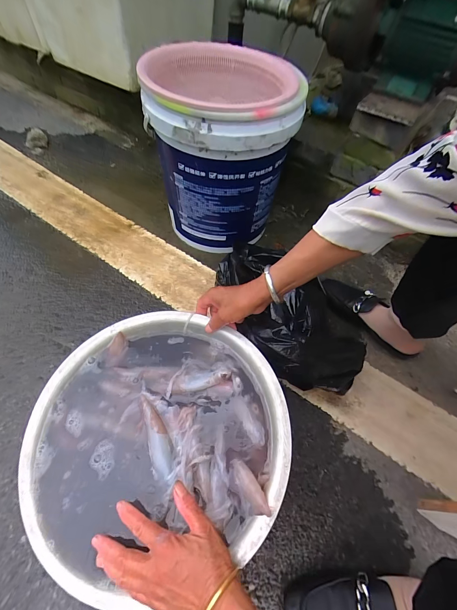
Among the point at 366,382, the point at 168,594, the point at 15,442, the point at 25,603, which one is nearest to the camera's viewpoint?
the point at 168,594

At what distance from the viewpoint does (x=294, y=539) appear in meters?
0.439

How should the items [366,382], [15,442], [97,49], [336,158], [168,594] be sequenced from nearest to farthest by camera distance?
[168,594] → [15,442] → [366,382] → [336,158] → [97,49]

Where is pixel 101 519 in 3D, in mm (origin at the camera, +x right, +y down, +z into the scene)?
(-158, 267, 355)

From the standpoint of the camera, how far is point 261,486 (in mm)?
376

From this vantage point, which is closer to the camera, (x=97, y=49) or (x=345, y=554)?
(x=345, y=554)

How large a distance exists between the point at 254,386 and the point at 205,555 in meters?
0.210

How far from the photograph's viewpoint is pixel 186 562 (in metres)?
0.295

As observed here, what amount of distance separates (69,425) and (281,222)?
729 mm

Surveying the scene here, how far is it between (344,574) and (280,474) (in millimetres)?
202

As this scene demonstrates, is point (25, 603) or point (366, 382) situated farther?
point (366, 382)

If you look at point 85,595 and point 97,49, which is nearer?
point 85,595

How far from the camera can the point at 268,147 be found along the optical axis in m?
0.530

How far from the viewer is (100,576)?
1.064ft

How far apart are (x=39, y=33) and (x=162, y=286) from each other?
0.968 m

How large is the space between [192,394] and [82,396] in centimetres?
16.5

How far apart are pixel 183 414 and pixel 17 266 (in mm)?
582

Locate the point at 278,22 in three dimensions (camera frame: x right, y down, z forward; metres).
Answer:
(0.119, -0.670, 0.678)

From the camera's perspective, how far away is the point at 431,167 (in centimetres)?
27.9

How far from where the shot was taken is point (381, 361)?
61.6 centimetres

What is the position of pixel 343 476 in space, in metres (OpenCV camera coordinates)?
(0.198, 0.295, 0.490)

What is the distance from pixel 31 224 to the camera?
2.562 ft

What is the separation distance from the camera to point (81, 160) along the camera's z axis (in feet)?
3.133
